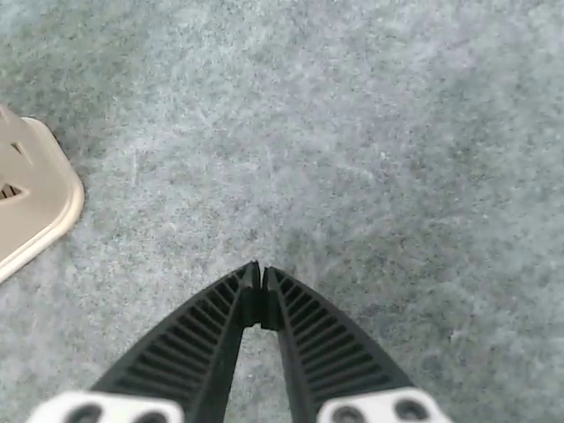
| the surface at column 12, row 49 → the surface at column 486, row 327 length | 26.4 centimeters |
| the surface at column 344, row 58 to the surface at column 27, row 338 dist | 17.9 centimeters |
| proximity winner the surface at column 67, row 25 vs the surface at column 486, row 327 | The surface at column 486, row 327 |
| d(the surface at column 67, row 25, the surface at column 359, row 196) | 18.5 centimeters |
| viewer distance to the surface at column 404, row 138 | 16.2 centimeters |
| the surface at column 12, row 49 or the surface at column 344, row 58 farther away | The surface at column 12, row 49 |
